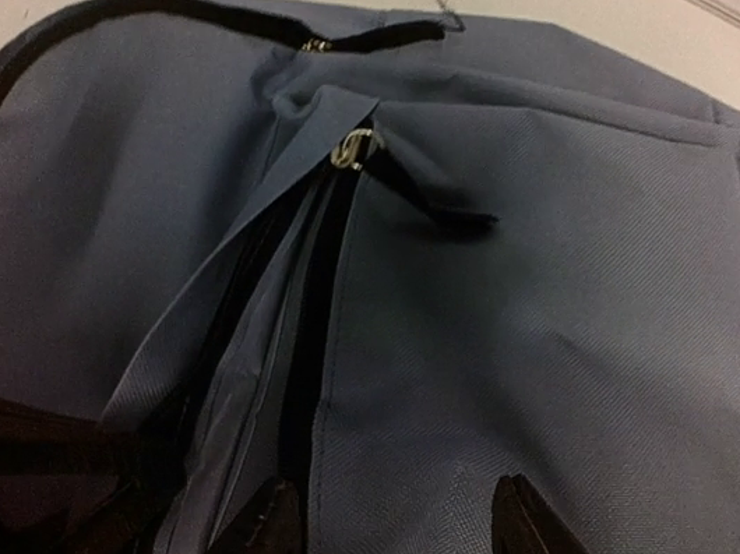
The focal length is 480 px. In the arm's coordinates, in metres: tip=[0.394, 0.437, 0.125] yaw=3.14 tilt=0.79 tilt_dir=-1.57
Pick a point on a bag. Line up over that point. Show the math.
Bag: pixel (420, 299)
Where the gripper would land: (409, 479)
Offset right in the picture ≈ 0.004 m
Offset up in the picture ≈ 0.053 m
Picture right, in the arm's axes = (cos(yaw), sin(yaw)) = (cos(3.14), sin(3.14)) = (-1.000, 0.002)
Picture up, in the arm's axes = (-sin(yaw), cos(yaw)) = (-0.002, -1.000)
Move = offset right · picture right + offset up · picture up = 0.004 · (-1.000, 0.002) + 0.053 · (-0.002, -1.000) = (-0.004, -0.053) m
Target = tip + move = (0.394, 0.437) + (-0.004, -0.053) = (0.390, 0.384) m
Distance to move = √((-0.004)² + (-0.053)²) = 0.053 m
Lined up before the move (within 0.02 m)? 0.053 ≥ 0.02, so no
